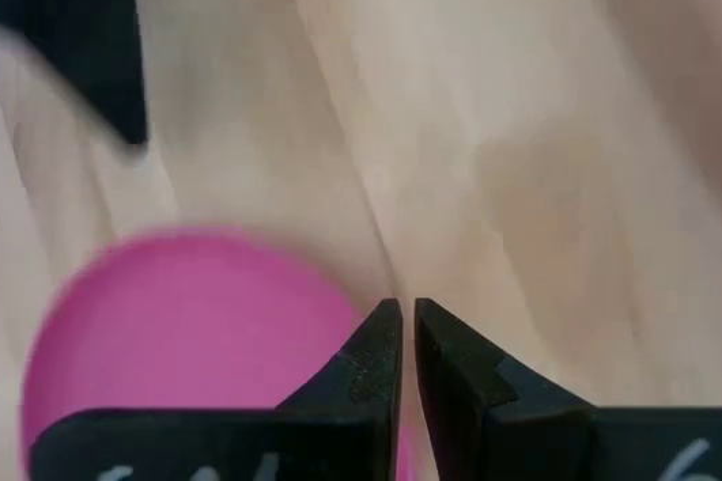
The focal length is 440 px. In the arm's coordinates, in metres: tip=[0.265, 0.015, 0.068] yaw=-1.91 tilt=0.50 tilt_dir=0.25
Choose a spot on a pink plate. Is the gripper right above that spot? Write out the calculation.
Pink plate: pixel (199, 322)
Going straight down, the gripper lands at: (452, 292)
Error right in the picture ≈ -0.121 m
Error up in the picture ≈ -0.016 m
Picture right, in the arm's axes = (cos(yaw), sin(yaw)) = (cos(-1.91), sin(-1.91)) = (-0.333, -0.943)
Picture up, in the arm's axes = (-sin(yaw), cos(yaw)) = (0.943, -0.333)
Move = error right × picture right + error up × picture up = -0.121 × (-0.333, -0.943) + (-0.016) × (0.943, -0.333) = (0.025, 0.119) m
Target = tip + move = (0.265, 0.015) + (0.025, 0.119) = (0.290, 0.134) m
Distance to move = √(0.025² + 0.119²) = 0.122 m
Lined up (within 0.02 m)? 0.122 ≥ 0.02, so no
